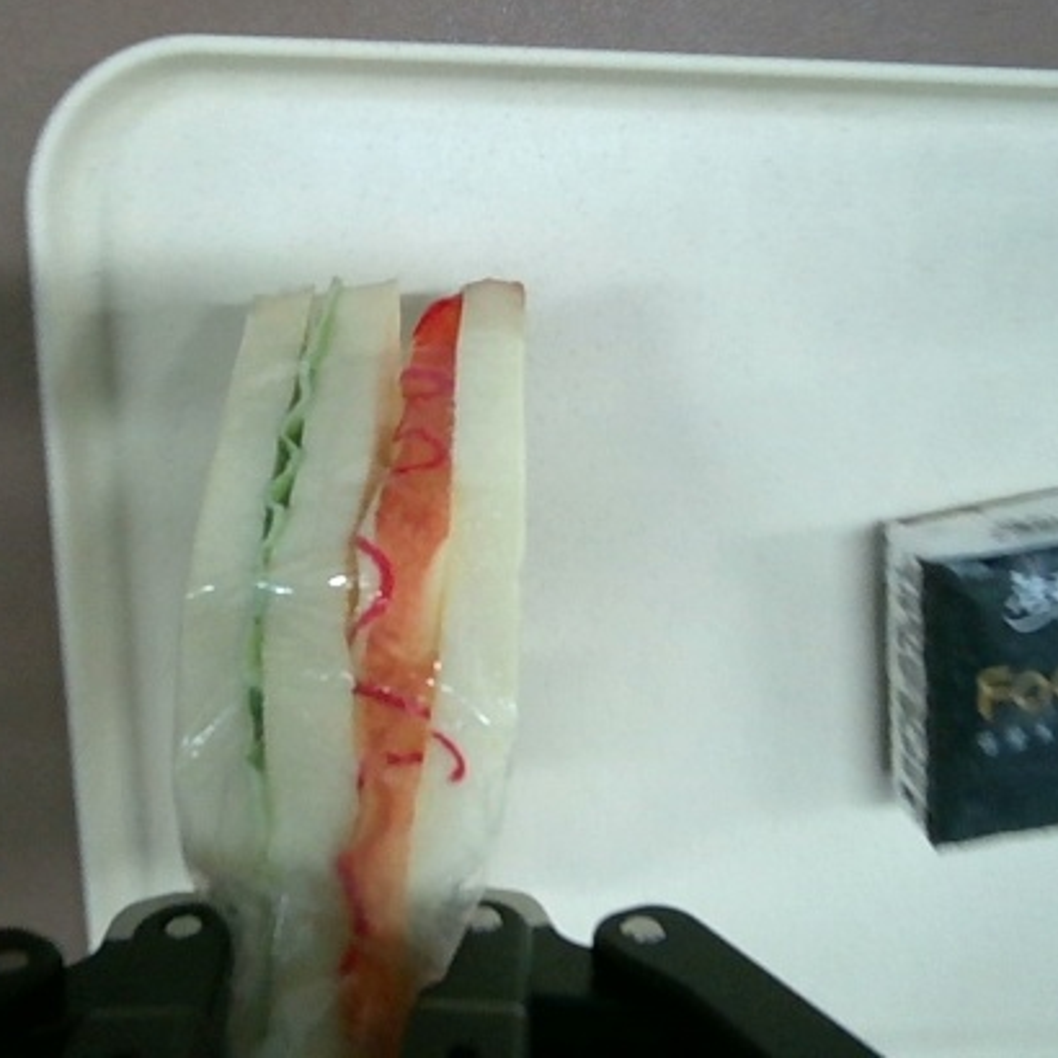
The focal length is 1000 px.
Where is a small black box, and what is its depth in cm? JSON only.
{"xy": [1020, 664], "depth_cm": 22.5}
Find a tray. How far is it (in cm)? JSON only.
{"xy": [721, 207], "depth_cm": 21.6}
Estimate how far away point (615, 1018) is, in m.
0.103
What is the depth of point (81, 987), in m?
0.107
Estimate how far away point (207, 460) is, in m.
0.219
